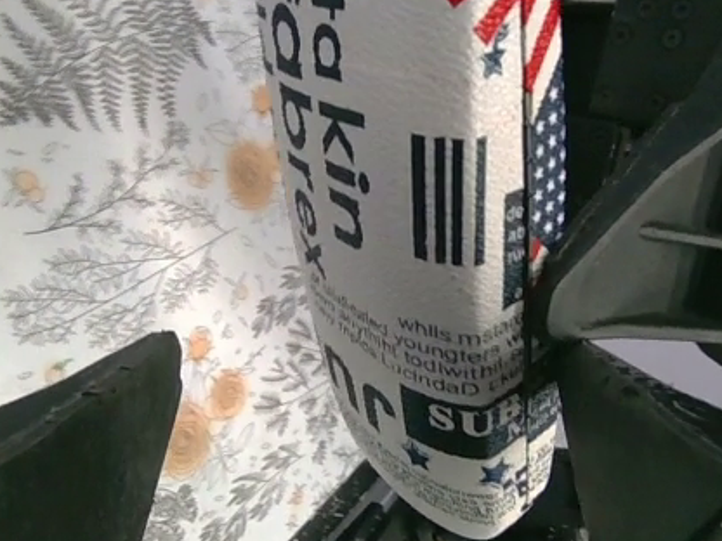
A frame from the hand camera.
Operator: what is distance of the point at x=311, y=141 to the camera
I need it in cm. Round it. Tell me briefly.
Robot: Approximately 13 centimeters.
Operator: Could you tell me how far apart the point at x=52, y=264 and the point at x=311, y=141 really are in cm? Round it. Tell me briefly.
Robot: 25 centimeters
Operator: Which object has the greater depth, the point at x=19, y=410 or the point at x=52, y=264? Tell me briefly.
Robot: the point at x=52, y=264
Operator: Compute the depth of the point at x=531, y=378 in camera coordinates. I need it in cm. Round it. Tell me briefly.
Robot: Depth: 14 centimeters.
